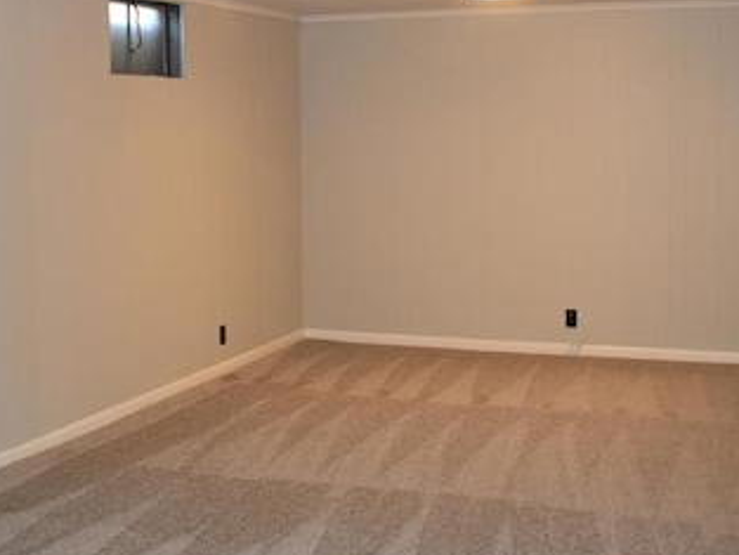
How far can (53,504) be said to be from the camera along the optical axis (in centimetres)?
455

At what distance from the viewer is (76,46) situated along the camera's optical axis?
5.42 meters

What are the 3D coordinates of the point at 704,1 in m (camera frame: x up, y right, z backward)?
(1.67, 2.01, -7.16)

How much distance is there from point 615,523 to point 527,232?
340cm

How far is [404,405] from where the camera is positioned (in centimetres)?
628

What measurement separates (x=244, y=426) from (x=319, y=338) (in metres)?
2.32

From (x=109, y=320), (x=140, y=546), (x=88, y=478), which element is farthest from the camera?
(x=109, y=320)

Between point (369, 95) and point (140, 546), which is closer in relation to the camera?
point (140, 546)

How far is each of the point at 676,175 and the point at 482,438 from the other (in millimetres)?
2594

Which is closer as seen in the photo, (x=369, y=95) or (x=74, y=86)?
(x=74, y=86)

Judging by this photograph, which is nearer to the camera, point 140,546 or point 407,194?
point 140,546

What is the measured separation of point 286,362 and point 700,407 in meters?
2.45

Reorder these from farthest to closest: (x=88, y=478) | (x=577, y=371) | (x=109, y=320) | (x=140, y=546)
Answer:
(x=577, y=371) → (x=109, y=320) → (x=88, y=478) → (x=140, y=546)

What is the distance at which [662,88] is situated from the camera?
7331 millimetres

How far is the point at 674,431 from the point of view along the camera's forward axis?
581cm

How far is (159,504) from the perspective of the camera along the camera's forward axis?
181 inches

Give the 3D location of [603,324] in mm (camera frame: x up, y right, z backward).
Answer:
(-293, 1477, -7630)

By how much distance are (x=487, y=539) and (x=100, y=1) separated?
3153mm

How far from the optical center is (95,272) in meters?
5.66

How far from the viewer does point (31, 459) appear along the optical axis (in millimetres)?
5149

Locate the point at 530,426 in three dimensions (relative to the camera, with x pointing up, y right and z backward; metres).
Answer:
(-0.73, 0.78, -5.88)

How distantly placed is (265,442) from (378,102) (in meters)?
3.09

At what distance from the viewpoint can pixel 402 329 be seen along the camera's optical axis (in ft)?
26.2
